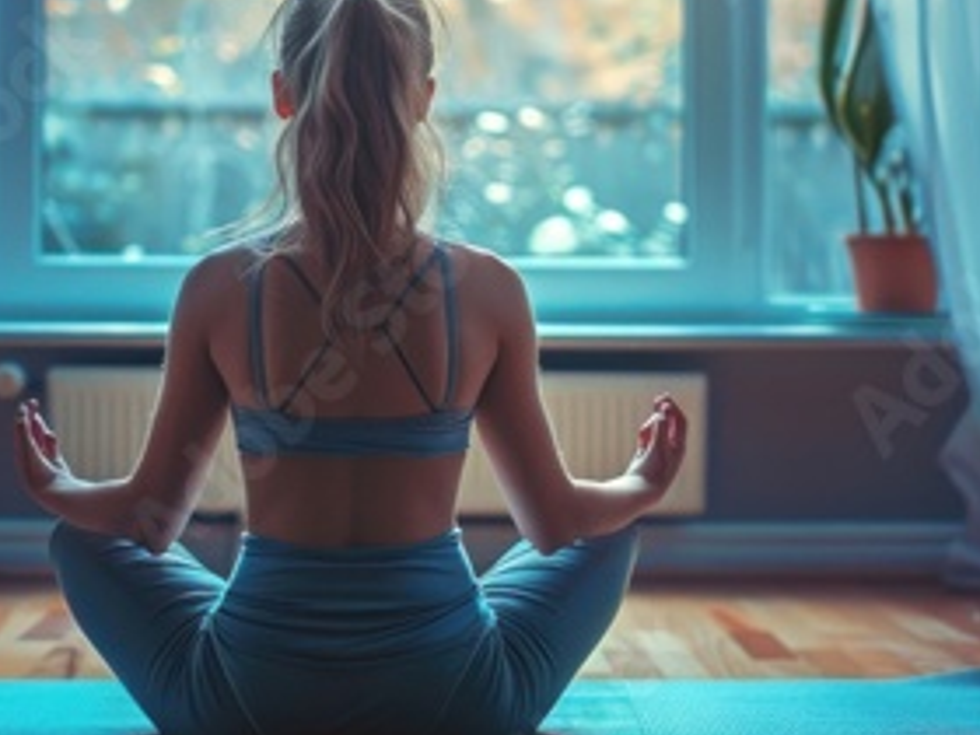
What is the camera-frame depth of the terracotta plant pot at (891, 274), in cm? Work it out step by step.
Opposite edges: (852, 273), (936, 273)
Physical size across the line of sight ≈ 14.6 cm
Size in pixels = 936 − 852 = 84 px
Focal length ≈ 1830 px
Depth = focal length × physical size ÷ size in pixels = 1830 × 14.6 ÷ 84 = 318.1 cm
